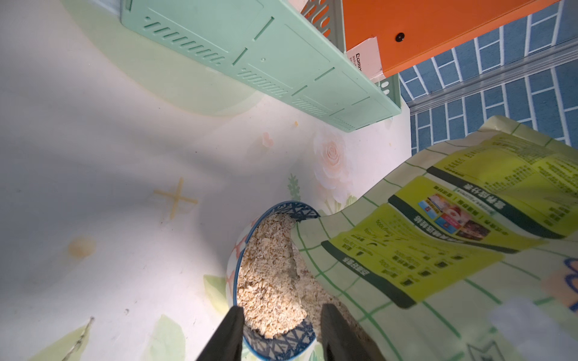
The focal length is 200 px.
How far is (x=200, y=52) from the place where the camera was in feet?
0.566

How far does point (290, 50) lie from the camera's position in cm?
17.6

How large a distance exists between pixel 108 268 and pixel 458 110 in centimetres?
84.5

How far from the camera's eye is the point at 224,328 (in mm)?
69

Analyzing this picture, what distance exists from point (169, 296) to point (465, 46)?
2.457ft

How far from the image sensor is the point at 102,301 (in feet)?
0.423

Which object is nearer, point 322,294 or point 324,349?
point 324,349

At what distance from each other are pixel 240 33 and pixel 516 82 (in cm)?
75.3

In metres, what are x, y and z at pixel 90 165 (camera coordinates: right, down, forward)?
(-0.124, -0.016, 0.130)

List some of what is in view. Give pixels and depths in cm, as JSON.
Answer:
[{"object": "oats", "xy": [269, 281], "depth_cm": 18.0}, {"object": "pouch", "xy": [438, 237], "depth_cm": 12.0}, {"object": "breakfast bowl", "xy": [281, 345], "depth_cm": 17.2}]

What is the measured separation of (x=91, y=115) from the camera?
13.3cm

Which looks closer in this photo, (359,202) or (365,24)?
(359,202)

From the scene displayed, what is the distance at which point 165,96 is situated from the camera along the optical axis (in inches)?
6.45

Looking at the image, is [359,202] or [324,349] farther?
[359,202]

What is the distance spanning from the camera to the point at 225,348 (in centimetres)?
6.1

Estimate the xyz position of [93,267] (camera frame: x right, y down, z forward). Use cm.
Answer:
(-12.0, 4.4, 12.7)

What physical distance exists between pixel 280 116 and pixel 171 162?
13.9cm

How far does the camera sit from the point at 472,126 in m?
0.576
